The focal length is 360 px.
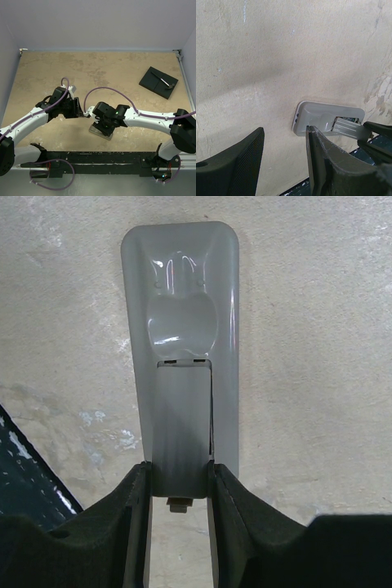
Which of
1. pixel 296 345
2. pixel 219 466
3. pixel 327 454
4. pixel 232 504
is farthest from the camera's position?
pixel 327 454

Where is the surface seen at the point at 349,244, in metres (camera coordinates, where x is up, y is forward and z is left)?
(0.064, 0.156, -0.067)

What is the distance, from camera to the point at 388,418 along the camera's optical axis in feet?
0.620

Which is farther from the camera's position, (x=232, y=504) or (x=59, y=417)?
(x=59, y=417)

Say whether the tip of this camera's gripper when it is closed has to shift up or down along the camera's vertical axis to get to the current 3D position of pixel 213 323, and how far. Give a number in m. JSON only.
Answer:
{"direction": "up", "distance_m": 0.057}

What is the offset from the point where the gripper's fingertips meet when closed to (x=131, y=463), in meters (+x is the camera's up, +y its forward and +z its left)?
(-0.013, 0.057, 0.032)

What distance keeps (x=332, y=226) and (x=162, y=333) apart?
8.6 centimetres

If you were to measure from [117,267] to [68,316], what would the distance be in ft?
0.112

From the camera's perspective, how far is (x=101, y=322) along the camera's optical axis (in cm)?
17.2

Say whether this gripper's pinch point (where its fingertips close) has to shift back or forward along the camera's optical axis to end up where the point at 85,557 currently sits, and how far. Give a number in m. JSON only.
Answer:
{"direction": "back", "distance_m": 0.102}

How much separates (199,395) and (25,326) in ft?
0.315

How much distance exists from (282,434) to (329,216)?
0.106 m

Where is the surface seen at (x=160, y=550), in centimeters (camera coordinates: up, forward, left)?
(-10.5, 23.2, 2.4)

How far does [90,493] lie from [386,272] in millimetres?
197

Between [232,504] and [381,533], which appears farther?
[232,504]

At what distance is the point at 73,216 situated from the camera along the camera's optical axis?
0.154 metres

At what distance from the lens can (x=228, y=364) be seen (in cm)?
16.0

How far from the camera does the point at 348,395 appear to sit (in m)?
0.184

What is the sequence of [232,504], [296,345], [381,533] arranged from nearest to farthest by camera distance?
[381,533] < [232,504] < [296,345]

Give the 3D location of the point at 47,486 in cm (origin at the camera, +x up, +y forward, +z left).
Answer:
(-5.7, 21.0, 9.0)

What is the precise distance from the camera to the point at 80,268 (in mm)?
162

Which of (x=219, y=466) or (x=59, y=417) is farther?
(x=59, y=417)

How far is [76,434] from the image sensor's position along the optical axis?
0.198m

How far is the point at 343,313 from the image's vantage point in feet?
0.550

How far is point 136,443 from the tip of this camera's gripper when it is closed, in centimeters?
5.9

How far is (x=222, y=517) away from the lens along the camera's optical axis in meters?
0.090

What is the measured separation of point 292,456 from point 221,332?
8.9 cm
